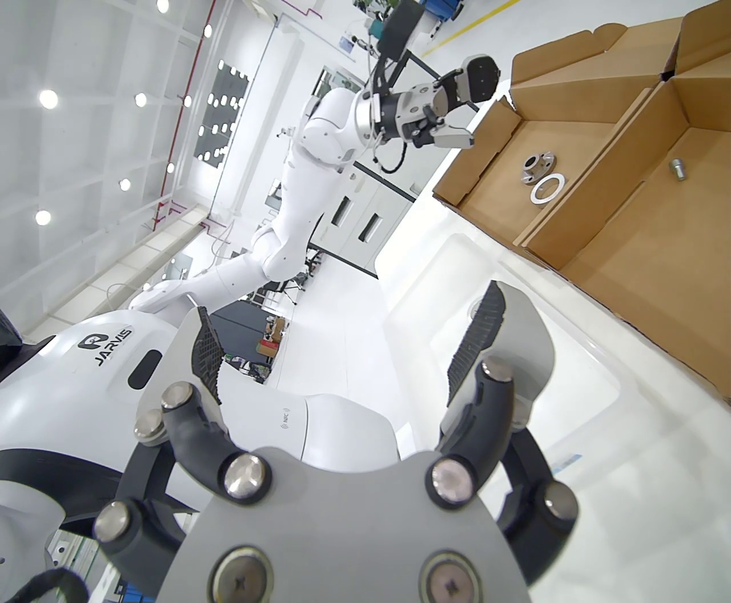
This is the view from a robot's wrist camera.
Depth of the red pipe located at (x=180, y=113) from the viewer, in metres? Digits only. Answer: 5.345
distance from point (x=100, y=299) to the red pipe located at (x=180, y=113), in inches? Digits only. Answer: 155.9
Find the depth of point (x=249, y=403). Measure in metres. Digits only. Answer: 0.451
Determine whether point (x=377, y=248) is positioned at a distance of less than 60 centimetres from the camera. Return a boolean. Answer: false
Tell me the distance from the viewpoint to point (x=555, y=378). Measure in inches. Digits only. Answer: 11.2
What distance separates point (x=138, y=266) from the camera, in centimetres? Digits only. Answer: 556.7
